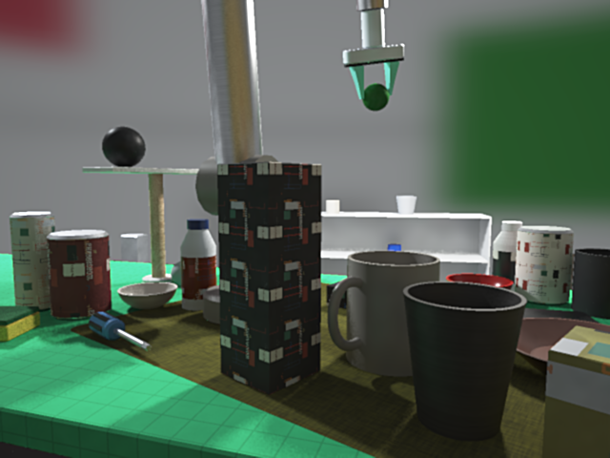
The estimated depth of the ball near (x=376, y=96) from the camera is 921 mm.
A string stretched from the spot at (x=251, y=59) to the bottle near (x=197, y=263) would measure 275 mm.
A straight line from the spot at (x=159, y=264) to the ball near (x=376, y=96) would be 538 mm long.
